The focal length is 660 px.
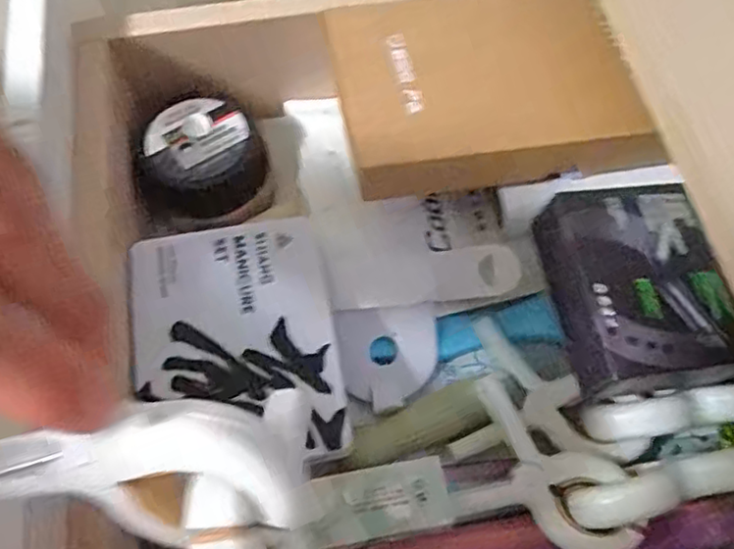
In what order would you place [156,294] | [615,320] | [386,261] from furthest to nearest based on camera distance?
1. [386,261]
2. [156,294]
3. [615,320]

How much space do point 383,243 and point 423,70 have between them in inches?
3.50

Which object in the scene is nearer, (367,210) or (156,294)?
(156,294)

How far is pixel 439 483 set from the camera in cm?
28.3

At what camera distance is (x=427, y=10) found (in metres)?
0.349

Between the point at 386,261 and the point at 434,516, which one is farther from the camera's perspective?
the point at 386,261

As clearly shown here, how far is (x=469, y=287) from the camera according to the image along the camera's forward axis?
13.04 inches

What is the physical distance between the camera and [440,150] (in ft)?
0.983

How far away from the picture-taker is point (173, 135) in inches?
13.86

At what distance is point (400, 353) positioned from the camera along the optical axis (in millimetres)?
339

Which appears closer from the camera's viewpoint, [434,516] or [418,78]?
[434,516]

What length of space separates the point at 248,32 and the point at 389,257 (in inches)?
5.61

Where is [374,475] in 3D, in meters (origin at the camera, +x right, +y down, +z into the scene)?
(0.003, 0.086, 0.281)

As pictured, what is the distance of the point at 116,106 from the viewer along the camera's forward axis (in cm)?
34.7

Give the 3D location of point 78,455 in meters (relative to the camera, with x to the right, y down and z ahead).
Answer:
(-0.065, 0.041, 0.149)

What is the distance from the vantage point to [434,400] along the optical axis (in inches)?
12.66

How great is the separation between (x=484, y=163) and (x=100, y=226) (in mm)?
195

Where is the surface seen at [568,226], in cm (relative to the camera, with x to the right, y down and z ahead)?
(9.3, -2.2, 30.4)

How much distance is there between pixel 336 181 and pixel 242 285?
8.5 centimetres

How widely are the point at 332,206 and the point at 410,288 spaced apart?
2.46 inches

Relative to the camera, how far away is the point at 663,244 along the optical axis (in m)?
0.296

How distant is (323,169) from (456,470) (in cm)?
17.3

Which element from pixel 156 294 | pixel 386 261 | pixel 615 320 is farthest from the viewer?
pixel 386 261
